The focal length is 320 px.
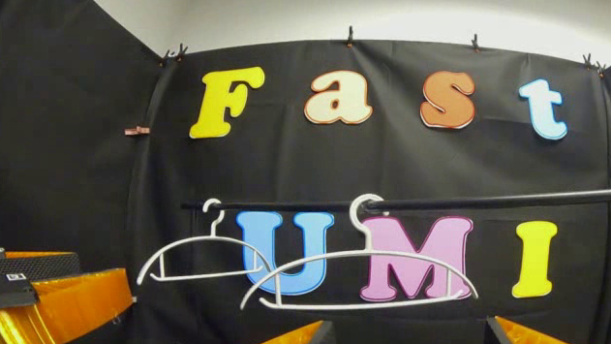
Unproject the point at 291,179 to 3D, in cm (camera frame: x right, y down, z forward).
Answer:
(-4.4, 2.7, 97.7)

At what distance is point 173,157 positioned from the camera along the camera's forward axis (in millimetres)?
1102

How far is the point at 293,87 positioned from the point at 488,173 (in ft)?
2.424

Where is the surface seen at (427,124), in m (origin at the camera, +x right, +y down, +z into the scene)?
(0.386, -0.178, 0.931)

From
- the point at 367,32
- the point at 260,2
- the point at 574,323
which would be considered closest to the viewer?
the point at 574,323

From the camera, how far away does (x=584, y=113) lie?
0.796 metres

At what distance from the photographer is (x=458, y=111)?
915 mm

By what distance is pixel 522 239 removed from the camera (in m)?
0.766

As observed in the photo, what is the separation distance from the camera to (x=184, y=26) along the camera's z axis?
1.680 metres

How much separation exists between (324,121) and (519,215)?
28.50 inches

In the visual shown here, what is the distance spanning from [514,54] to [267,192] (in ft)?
3.587

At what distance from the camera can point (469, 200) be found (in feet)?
1.129

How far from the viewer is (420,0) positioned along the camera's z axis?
1540 millimetres

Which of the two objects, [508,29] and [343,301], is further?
[508,29]

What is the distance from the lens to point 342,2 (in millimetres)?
1660

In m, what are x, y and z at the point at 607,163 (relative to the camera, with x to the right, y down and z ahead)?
(1.084, -0.054, 0.731)

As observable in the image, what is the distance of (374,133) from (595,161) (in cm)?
83.7

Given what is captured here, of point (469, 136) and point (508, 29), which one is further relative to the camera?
point (508, 29)

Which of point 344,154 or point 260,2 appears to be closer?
point 344,154

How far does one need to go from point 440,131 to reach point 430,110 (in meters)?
0.088

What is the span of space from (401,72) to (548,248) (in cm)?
86.2

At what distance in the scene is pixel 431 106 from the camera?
943mm

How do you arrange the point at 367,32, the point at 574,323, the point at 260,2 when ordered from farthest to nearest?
the point at 260,2 → the point at 367,32 → the point at 574,323
